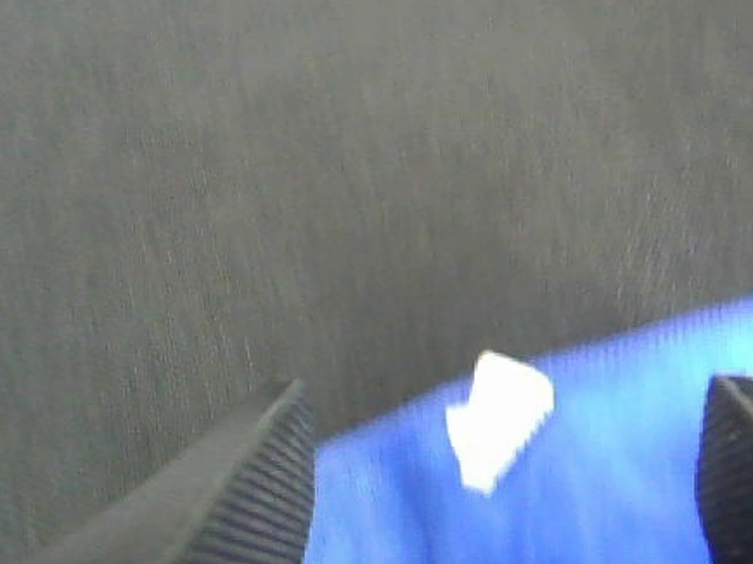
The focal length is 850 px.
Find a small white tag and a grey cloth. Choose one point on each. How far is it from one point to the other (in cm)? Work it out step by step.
Small white tag: at (490, 426), depth ≈ 20.3 cm
Grey cloth: at (347, 115), depth ≈ 27.9 cm
Gap in the image plane ≈ 9.6 cm
Depth gap = 27.9 - 20.3 = 7.6 cm
Total distance = √(gap in the image plane² + depth gap²) = √(9.6² + 7.6²) = 12.2 cm
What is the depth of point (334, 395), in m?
0.21
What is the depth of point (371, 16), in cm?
31.0
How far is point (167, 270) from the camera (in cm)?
24.4
